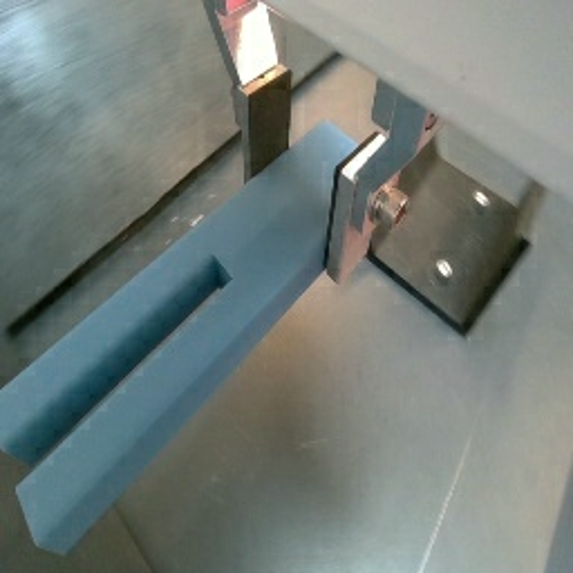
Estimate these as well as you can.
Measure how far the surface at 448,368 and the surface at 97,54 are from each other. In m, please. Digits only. 0.295
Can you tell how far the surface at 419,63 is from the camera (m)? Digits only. 0.061
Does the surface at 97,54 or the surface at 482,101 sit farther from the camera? surface at 97,54
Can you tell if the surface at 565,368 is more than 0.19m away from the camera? Yes
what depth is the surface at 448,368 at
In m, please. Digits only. 0.233
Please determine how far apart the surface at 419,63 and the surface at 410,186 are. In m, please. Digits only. 0.252
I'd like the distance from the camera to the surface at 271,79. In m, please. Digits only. 0.129
